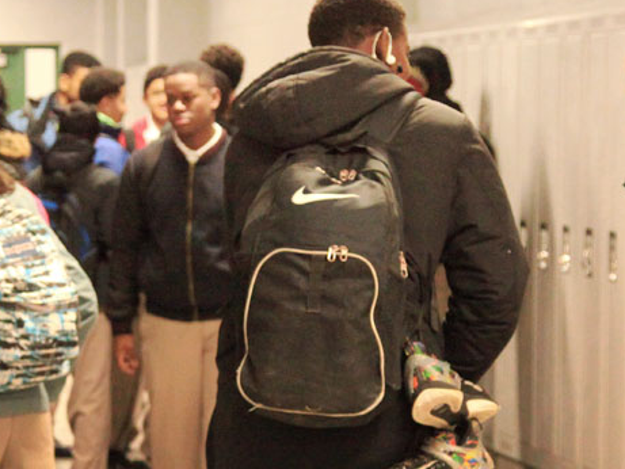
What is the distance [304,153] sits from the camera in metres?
2.91

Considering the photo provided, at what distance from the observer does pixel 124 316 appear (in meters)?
5.47

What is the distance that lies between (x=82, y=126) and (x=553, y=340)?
1.99m

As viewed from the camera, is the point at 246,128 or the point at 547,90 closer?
the point at 246,128

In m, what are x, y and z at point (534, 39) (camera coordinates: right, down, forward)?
(0.86, -0.75, 6.55)

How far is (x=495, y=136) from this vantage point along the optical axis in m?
7.04

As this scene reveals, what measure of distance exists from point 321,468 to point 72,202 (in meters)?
3.51

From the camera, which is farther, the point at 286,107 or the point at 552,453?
the point at 552,453

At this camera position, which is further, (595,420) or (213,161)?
(595,420)

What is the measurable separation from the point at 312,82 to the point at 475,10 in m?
4.91

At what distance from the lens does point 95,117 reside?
244 inches

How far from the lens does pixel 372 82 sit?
9.66 feet

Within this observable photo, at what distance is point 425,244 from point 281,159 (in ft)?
0.96

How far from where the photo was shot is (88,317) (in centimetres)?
374

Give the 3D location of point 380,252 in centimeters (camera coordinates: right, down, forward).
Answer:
(11, 3, 278)

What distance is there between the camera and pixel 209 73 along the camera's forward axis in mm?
5234

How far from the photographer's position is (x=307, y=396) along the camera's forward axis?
9.08 feet

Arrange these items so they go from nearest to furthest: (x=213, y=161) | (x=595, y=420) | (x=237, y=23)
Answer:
(x=213, y=161)
(x=595, y=420)
(x=237, y=23)

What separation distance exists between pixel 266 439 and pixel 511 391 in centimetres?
409

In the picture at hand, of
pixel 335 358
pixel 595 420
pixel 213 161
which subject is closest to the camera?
pixel 335 358

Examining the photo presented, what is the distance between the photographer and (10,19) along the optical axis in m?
15.9

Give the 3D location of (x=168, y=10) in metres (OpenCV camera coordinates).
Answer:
(-1.17, -1.84, 13.51)

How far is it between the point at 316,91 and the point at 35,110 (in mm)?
6060
